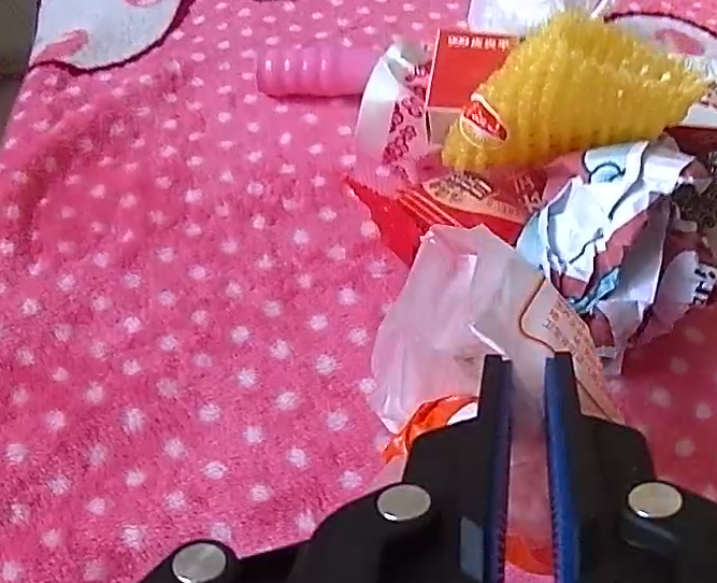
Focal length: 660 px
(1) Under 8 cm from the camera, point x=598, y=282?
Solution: No
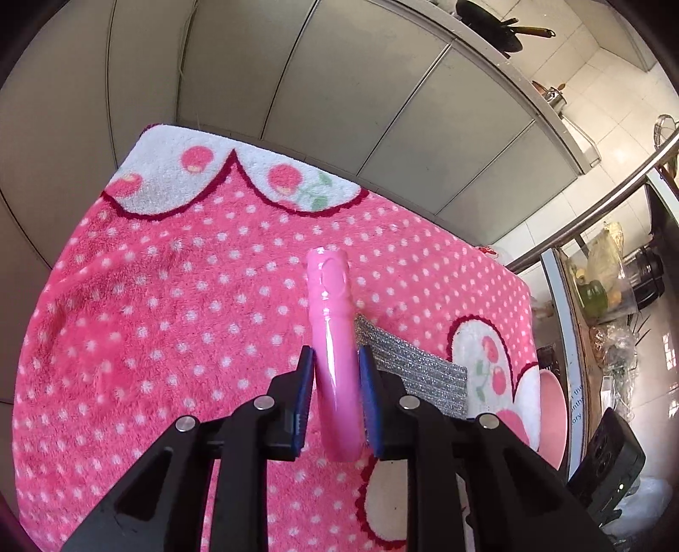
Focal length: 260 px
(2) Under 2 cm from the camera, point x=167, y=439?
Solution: No
